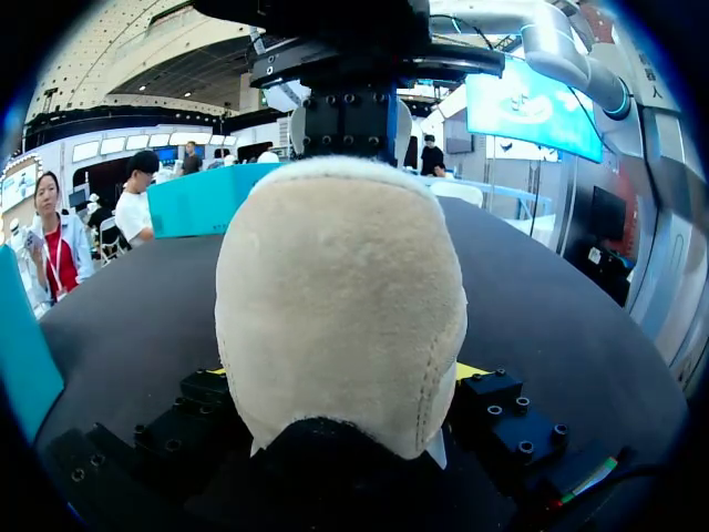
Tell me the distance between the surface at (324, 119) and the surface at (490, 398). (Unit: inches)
They're about 5.5 in apart.

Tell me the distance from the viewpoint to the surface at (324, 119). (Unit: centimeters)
Roughly 9.9 cm.

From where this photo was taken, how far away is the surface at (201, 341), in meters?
Looks like 0.157 m.

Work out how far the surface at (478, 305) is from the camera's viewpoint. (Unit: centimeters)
Maybe 20.6 cm.

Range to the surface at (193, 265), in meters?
It's about 0.295 m away.

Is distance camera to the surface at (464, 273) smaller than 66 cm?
Yep

